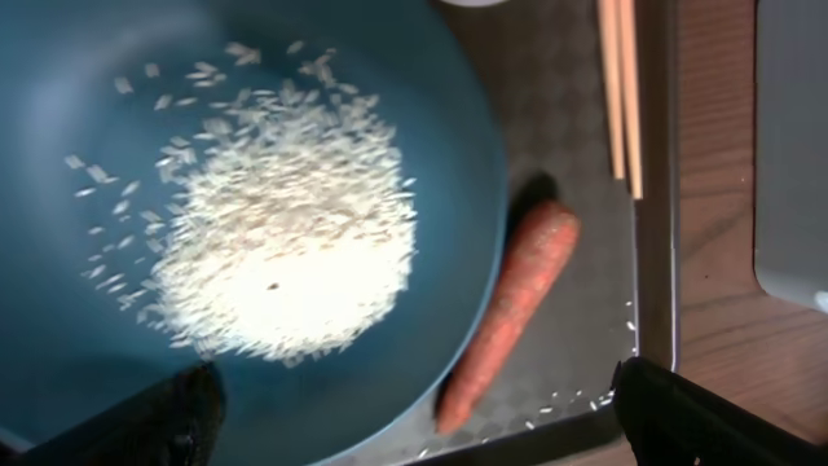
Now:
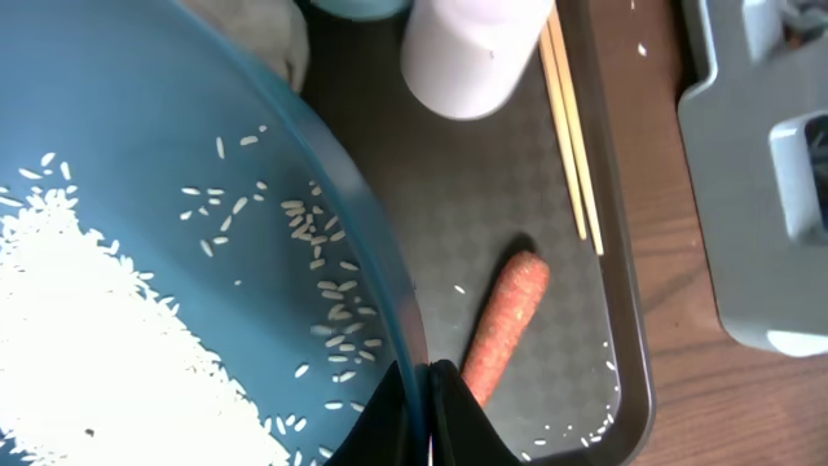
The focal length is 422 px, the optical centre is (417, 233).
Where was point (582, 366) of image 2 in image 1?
[600, 328]
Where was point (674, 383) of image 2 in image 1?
[693, 340]
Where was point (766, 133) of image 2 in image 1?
out of view
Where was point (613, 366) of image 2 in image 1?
[634, 325]
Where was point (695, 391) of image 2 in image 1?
[713, 346]
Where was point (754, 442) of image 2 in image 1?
[760, 390]
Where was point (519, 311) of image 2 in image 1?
[540, 280]
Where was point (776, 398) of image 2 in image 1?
[792, 347]
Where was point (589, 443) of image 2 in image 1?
[598, 406]
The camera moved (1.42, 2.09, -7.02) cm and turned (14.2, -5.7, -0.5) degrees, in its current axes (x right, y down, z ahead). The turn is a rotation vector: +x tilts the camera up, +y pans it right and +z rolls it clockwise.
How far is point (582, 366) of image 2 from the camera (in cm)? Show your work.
In image 1: (600, 328)
Lens distortion: small
Corrected for the turn = (600, 328) rotated by (-14.2, 5.7, 0.5) degrees = (672, 458)
Parallax in y = 458 - 366 = 92 px
Pixels from centre = 458 - 233 = 225 px
Depth = (focal length · move down - pixels from centre · move ahead) / parallax = (422 · 2.09 - 225 · (-7.02)) / 92 = (881.98 - (-1579.5)) / 92 = 2461.48 / 92 = 26.8 cm
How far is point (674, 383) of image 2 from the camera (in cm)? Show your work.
In image 1: (693, 340)
Lens distortion: small
Corrected for the turn = (693, 340) rotated by (-14.2, 5.7, 0.5) degrees = (791, 479)
Parallax in x = 791 - 674 = 117 px
Pixels from centre = 791 - 417 = 374 px
Depth = (focal length · move right - pixels from centre · move ahead) / parallax = (422 · 1.42 - 374 · (-7.02)) / 117 = (599.24 - (-2625.48)) / 117 = 3224.72 / 117 = 27.6 cm
